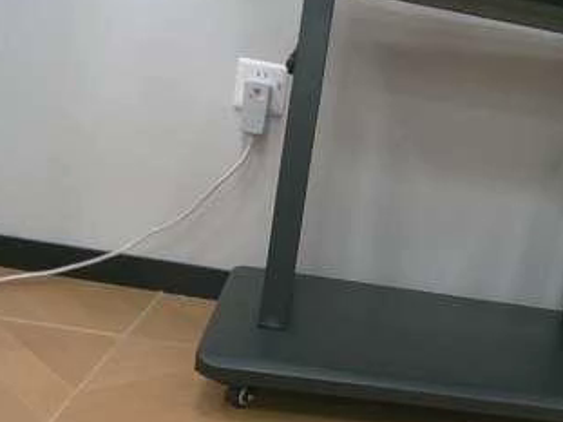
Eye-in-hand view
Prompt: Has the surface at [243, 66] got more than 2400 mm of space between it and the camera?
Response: Nope.

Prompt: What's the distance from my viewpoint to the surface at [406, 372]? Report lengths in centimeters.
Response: Around 89.0 cm.

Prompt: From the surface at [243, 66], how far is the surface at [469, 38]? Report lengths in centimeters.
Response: Around 38.8 cm.

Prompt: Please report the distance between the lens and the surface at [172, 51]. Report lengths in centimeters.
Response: Around 127.8 cm.

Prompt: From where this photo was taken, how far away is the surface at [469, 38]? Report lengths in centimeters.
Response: Around 122.1 cm.

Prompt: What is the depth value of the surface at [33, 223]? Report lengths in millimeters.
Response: Around 1357 mm.

